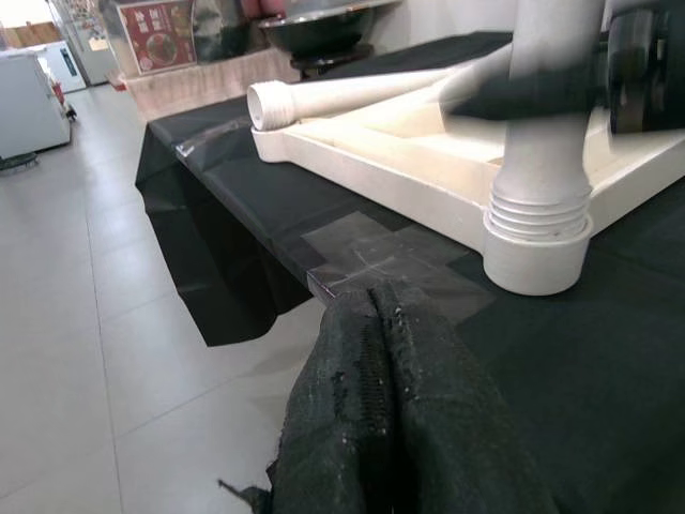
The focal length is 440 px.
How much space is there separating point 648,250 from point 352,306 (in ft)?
0.724

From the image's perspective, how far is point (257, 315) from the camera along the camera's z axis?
0.854 m

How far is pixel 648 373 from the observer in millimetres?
172

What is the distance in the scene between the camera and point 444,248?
0.263 metres

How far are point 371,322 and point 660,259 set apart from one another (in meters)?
0.217

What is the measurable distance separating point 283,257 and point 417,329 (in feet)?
0.732

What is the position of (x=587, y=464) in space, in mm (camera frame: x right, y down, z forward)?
(80, 68, 146)

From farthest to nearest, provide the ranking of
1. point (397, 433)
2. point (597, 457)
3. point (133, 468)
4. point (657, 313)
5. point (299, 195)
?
point (133, 468), point (299, 195), point (657, 313), point (597, 457), point (397, 433)

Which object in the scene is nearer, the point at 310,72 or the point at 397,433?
the point at 397,433

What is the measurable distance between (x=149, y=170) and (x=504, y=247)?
598 mm

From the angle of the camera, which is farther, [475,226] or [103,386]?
[103,386]

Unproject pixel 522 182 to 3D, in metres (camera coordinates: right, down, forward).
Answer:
(0.075, -0.033, 0.187)

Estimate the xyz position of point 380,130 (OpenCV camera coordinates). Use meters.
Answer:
(0.034, -0.129, 0.435)

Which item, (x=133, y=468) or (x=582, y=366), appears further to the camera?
(x=133, y=468)

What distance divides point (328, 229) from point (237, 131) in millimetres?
262

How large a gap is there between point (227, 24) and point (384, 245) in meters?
0.761

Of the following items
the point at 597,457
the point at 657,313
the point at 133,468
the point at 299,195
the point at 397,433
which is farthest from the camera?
the point at 133,468

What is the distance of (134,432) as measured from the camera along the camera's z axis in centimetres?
89.1

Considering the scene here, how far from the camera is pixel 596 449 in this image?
0.149 meters

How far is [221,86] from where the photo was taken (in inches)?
34.77

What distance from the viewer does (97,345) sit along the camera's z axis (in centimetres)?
112.1

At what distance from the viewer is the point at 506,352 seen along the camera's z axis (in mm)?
191

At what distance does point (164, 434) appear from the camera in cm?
88.0
